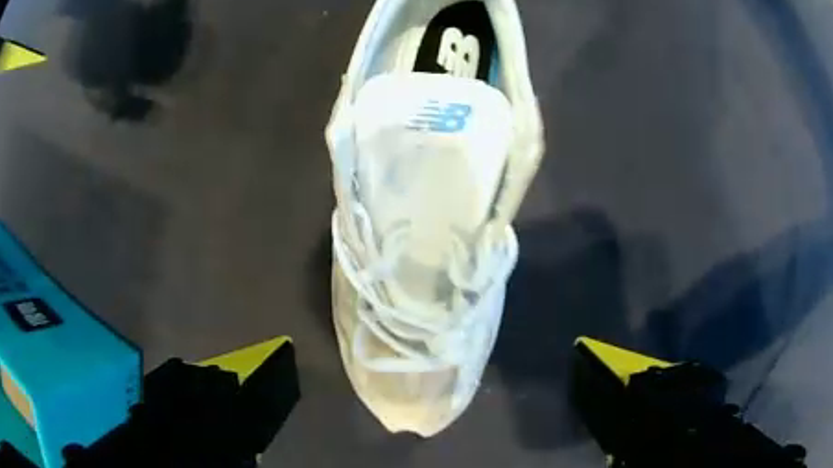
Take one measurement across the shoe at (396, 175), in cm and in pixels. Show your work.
Physical size ~ 8.8 cm
Edge pixels: (329, 159), (519, 205)
Apparent size = sqrt((519 - 329)**2 + (205 - 159)**2) = 195 px
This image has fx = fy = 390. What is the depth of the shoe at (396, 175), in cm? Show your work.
Distance = focal length * physical size / apparent size = 390 * 8.8 / 195 = 17.6 cm
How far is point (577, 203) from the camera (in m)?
0.264
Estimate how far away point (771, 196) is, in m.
0.260
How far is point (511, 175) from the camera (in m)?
0.171
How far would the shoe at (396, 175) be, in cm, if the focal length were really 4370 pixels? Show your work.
Distance = focal length * physical size / apparent size = 4370 * 8.8 / 195 = 197.2 cm
